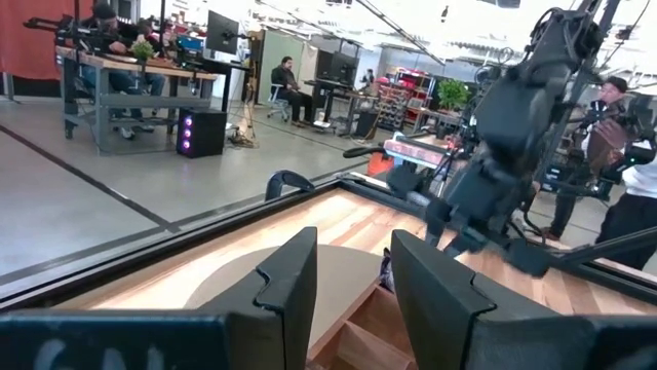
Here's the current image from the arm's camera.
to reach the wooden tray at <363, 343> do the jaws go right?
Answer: Yes
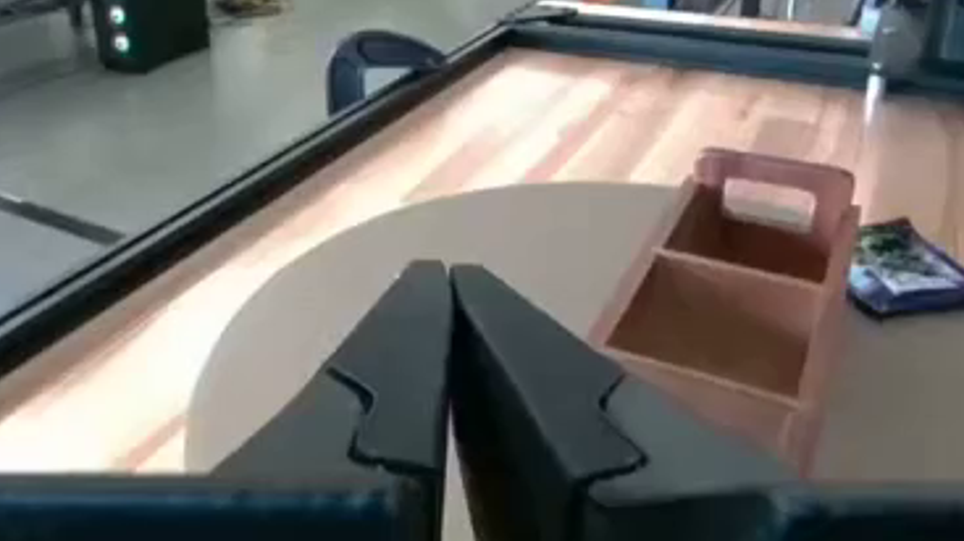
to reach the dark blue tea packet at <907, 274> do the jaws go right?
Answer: Yes
